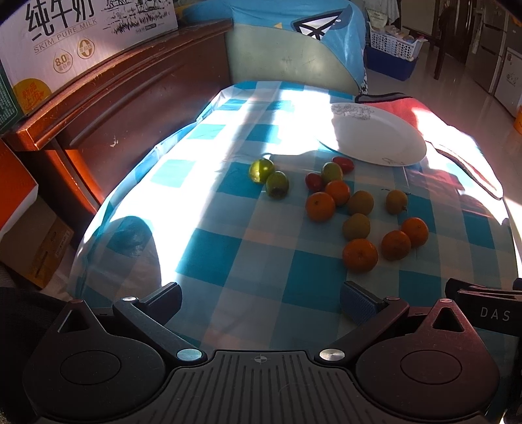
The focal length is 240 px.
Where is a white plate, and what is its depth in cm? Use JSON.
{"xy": [365, 133], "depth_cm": 36.5}
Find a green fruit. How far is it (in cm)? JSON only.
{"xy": [261, 168], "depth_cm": 28.7}
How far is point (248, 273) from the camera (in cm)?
23.5
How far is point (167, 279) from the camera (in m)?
0.235
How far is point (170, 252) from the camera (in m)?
0.254
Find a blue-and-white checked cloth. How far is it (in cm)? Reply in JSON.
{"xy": [260, 274], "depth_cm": 23.3}
